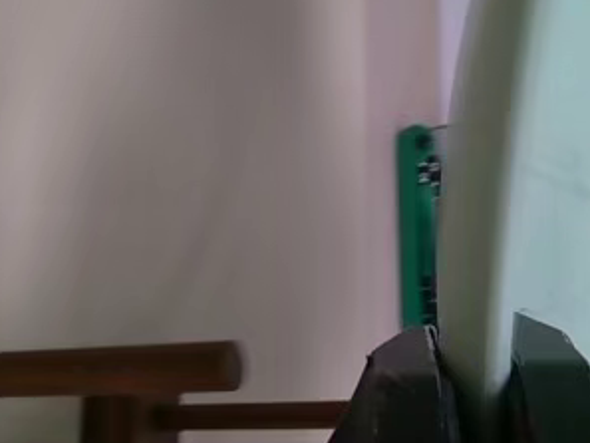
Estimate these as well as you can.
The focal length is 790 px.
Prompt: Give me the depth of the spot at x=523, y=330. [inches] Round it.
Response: 3 inches.

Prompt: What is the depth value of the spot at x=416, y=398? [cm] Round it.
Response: Close to 7 centimetres.

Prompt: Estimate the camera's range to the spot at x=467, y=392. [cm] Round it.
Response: Around 7 centimetres.

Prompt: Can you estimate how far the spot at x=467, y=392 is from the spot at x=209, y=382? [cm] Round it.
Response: 7 centimetres

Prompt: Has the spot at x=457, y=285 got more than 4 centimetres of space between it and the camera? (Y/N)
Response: Y.

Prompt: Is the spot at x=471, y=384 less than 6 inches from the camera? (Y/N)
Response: Y.

